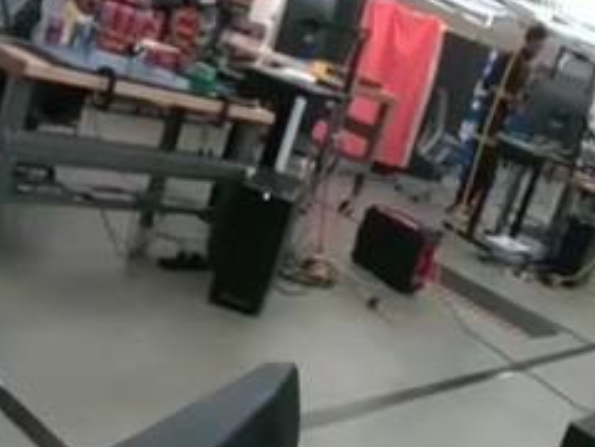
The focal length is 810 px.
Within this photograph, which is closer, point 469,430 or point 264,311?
point 469,430

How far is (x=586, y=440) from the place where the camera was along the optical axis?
83.36 inches

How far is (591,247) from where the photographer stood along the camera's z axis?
17.820ft

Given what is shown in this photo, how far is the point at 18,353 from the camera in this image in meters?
2.837

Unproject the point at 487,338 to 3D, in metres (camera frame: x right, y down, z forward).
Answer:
(1.026, 0.625, 4.235)

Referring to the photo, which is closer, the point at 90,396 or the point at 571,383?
the point at 90,396

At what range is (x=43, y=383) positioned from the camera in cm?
267.7

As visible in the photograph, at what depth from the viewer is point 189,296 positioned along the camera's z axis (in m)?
3.745

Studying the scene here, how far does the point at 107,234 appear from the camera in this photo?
13.876 ft

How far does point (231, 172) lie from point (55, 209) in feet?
3.319

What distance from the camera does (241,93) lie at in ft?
14.321

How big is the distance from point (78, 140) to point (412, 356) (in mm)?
1749

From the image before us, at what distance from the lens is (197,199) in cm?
446.1

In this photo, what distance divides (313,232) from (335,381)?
183.3cm

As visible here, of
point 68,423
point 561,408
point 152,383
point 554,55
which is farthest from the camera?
point 554,55

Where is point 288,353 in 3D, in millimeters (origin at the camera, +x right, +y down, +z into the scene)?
(-25, 545, 3410)

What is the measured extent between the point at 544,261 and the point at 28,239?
10.912 feet

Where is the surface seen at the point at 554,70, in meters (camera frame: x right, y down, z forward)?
(1.774, -1.064, 5.394)

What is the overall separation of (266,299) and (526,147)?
2524mm

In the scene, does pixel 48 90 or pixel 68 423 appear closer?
pixel 68 423

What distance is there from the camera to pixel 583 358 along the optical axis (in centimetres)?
430.3

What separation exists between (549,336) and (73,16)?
2977mm

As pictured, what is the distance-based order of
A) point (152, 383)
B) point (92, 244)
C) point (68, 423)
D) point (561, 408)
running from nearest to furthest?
point (68, 423)
point (152, 383)
point (561, 408)
point (92, 244)
